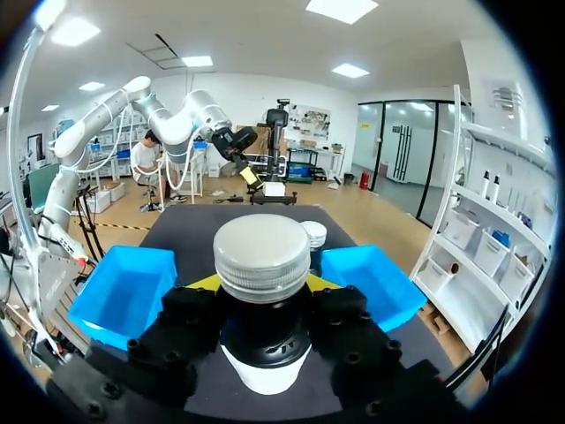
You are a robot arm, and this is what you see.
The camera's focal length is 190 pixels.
**Hey, which is nearer the camera, point 389,208 or point 189,253?**
Point 189,253.

**what is distance between point 389,208 and point 216,173
Report lengths in feet.**
12.2 ft.

**In this picture, how far from the camera is point 345,79, in feet?**
10.7 ft.

**Depth ordering question: point 216,173 in front of point 192,129 relative to the camera? Write 1 for yes and 0 for no.**
0

**Looking at this photo, what's the depth of point 350,120, in feet?**
14.3 ft.

**In the actual world, point 192,129 is how far from point 345,79, in feet?**
14.0 ft.

**Let me know the depth of point 219,118. Report lengths in feet.**
1.6 ft.

